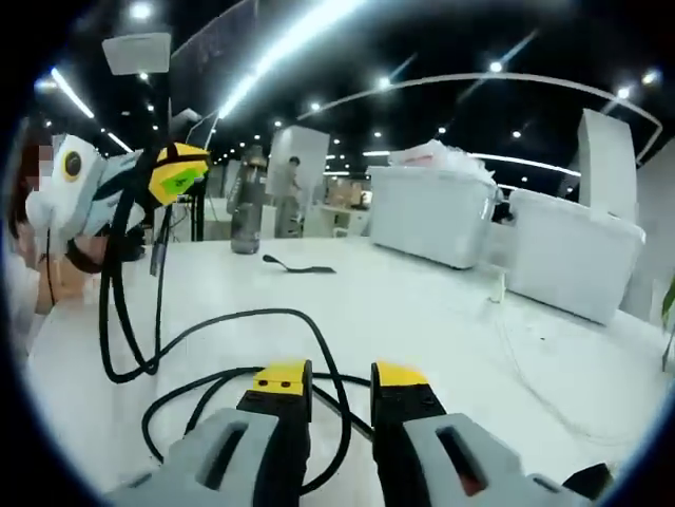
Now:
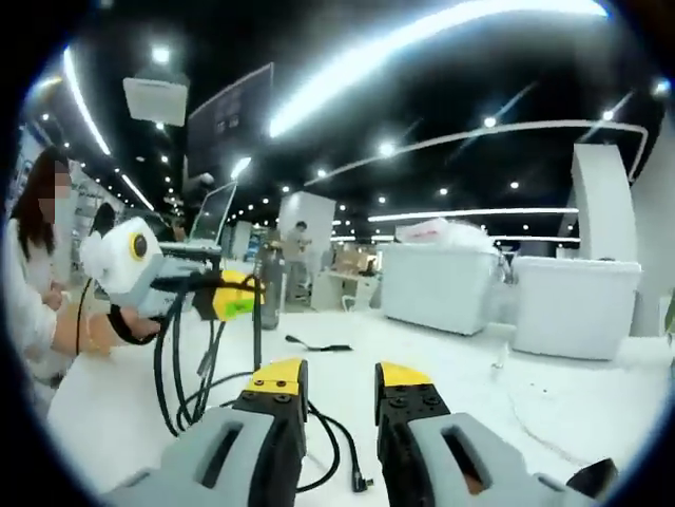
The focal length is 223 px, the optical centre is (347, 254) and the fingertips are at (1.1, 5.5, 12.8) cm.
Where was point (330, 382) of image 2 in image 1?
[307, 303]
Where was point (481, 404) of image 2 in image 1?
[473, 342]
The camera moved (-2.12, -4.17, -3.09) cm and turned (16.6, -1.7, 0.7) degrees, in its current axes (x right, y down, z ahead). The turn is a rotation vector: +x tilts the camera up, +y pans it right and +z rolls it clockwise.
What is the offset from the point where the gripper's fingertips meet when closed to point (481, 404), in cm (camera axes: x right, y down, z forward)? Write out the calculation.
In image 1: (473, 342)
Lens distortion: too large to triangulate
Depth by eye ≈ 21.8 cm
Right of the camera ≈ 18.9 cm
Down from the camera ≈ 21.1 cm
From the fingertips = (right, down, depth) − fingertips = (18.9, 21.1, 21.8) − (1.1, 5.5, 12.8) = (17.8, 15.6, 9.0) cm
Between the fingers? no
